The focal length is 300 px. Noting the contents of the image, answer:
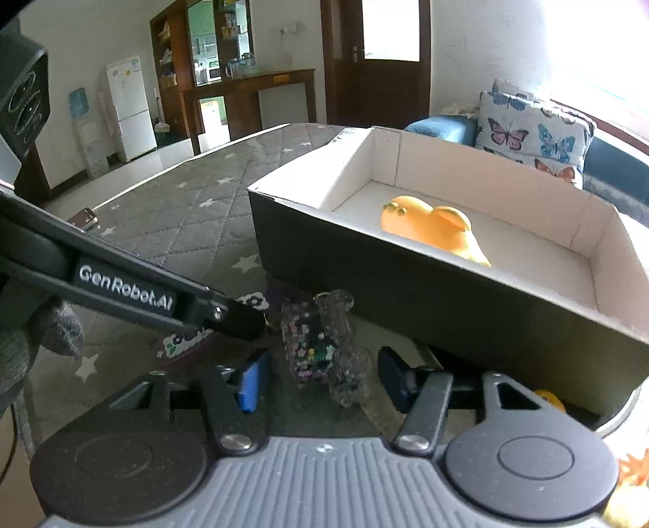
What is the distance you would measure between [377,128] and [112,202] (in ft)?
1.378

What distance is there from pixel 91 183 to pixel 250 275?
4200 millimetres

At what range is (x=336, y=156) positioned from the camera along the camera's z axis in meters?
0.261

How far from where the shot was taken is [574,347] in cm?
10.7

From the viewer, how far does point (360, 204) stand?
0.299 m

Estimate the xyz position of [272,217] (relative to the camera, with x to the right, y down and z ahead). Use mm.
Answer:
(-31, -38, 180)

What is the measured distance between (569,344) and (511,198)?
196mm

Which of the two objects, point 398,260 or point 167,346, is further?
point 167,346

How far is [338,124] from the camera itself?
87.48 inches

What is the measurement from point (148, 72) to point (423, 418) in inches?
188.93

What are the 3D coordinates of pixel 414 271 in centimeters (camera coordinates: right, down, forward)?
(4.3, -0.4, 14.0)

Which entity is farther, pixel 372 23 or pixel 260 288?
pixel 372 23

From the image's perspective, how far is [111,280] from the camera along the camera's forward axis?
7.4cm

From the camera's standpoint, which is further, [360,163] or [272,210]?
[360,163]

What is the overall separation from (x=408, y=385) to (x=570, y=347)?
96 millimetres

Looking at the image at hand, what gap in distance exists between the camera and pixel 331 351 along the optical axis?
0.130m

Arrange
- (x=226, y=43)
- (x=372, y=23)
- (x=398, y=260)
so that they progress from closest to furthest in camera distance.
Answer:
1. (x=398, y=260)
2. (x=372, y=23)
3. (x=226, y=43)

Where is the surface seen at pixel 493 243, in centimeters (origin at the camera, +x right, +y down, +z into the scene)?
(15.5, -3.4, 24.4)

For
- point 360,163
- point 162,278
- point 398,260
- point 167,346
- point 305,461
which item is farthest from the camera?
point 360,163

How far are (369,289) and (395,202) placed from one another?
0.078m

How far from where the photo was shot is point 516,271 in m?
0.216

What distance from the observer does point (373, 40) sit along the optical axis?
5.986 ft

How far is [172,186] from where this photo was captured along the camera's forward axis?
404 millimetres
